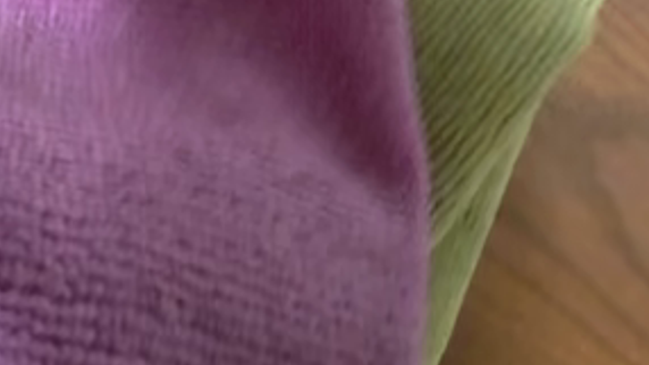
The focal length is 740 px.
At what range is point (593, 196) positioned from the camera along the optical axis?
0.865 ft

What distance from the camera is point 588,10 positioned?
0.474 feet

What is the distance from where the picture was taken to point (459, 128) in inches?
5.53

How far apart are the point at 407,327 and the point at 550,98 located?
0.168 meters

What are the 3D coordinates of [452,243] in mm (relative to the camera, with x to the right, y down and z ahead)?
(27, 13, 155)

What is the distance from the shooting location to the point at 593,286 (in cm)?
25.7

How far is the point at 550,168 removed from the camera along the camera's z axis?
0.259 meters

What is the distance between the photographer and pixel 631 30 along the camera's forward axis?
0.285 meters

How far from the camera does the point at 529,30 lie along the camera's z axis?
141mm

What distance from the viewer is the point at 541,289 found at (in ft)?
0.815

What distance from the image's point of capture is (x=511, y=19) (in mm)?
141

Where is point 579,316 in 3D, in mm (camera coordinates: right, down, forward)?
(87, 46, 253)

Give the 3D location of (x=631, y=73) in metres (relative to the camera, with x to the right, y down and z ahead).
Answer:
(0.114, -0.040, 0.281)
